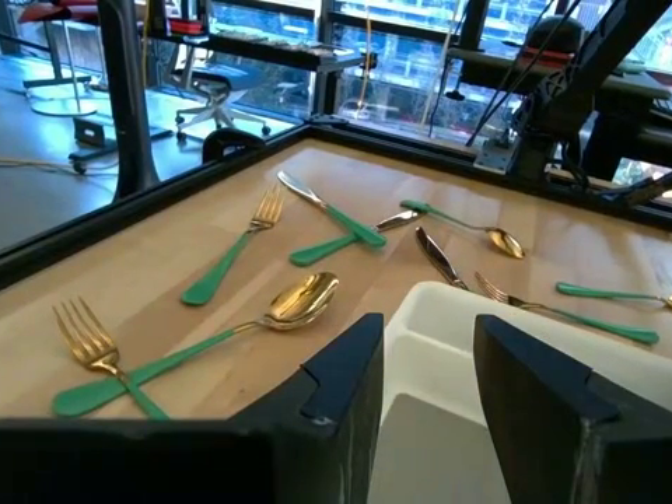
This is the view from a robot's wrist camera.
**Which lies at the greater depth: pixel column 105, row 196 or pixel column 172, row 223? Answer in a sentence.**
I'd go with pixel column 105, row 196.

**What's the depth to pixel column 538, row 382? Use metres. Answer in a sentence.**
It's about 0.07 m away.

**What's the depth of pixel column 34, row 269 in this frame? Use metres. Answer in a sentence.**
Its depth is about 0.38 m.

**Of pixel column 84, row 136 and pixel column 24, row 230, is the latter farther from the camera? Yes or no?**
no

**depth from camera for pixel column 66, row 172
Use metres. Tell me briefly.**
Looks like 2.61 m.

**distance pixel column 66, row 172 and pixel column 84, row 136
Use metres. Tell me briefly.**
Roughly 0.47 m in a straight line.

